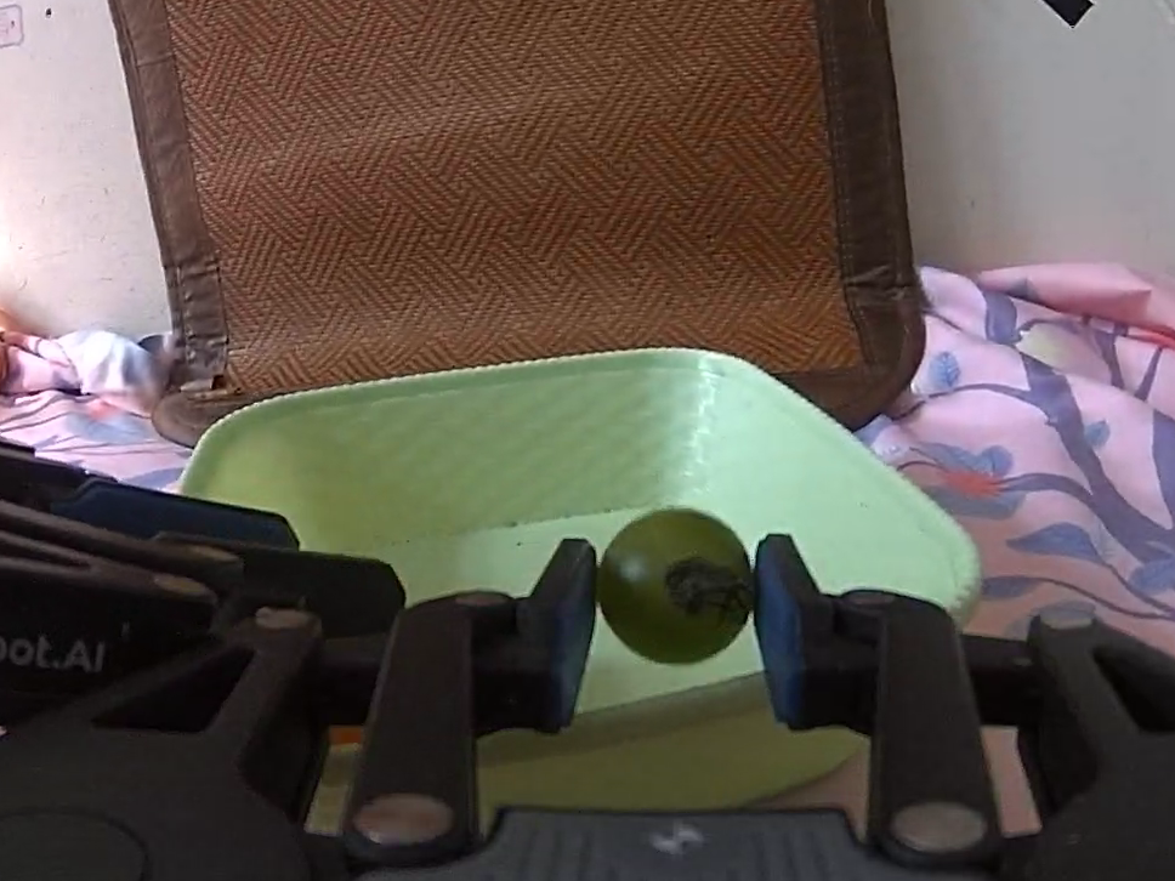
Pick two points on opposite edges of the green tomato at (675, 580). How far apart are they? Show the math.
Actual span ≈ 2.5 cm
Endpoints: (675, 510), (675, 664)
Span in the image = 664 − 510 = 154 px
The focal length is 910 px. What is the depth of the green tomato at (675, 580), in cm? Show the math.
Distance = focal length × actual span / span in the image = 910 × 2.5 / 154 = 14.8 cm
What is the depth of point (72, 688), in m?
0.077
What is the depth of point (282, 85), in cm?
40.5
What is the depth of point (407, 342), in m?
0.432
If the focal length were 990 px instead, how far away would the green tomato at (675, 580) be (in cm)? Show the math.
Distance = focal length × actual span / span in the image = 990 × 2.5 / 154 = 16.1 cm
